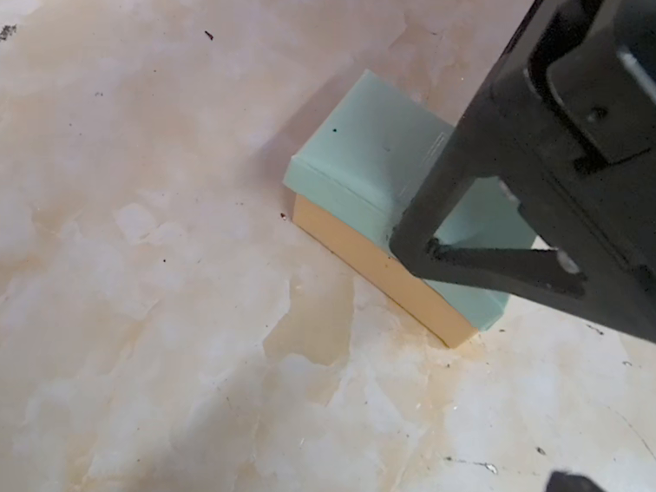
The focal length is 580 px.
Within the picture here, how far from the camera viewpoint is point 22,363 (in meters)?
0.20

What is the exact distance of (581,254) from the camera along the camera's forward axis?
0.445 ft

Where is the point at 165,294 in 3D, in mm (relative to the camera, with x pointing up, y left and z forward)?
(-17, 63, 217)

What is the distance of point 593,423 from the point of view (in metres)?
0.23

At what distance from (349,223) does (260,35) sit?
121 mm

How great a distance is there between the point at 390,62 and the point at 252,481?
18.4cm

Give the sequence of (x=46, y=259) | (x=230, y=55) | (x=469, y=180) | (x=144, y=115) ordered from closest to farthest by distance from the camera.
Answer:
(x=469, y=180) → (x=46, y=259) → (x=144, y=115) → (x=230, y=55)

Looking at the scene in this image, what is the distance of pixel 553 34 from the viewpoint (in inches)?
4.80

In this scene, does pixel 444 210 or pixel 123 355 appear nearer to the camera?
pixel 444 210

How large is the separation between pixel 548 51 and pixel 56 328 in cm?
17.9

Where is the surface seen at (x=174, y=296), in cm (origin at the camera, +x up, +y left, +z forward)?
(-1.7, 5.9, 21.8)

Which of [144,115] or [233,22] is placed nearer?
[144,115]

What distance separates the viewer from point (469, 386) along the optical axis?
22.3cm

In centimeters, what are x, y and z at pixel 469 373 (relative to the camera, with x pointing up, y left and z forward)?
(-4.2, -4.9, 22.5)

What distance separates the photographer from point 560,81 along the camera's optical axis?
104 millimetres

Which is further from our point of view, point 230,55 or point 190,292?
point 230,55

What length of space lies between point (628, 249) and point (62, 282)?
0.18m

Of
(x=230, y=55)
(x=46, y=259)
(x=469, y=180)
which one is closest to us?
(x=469, y=180)

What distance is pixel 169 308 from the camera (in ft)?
0.71

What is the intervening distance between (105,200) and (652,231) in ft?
0.62

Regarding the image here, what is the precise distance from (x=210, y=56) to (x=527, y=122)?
7.34 inches

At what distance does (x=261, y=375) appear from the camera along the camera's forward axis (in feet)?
0.70

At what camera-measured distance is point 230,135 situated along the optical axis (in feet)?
0.82
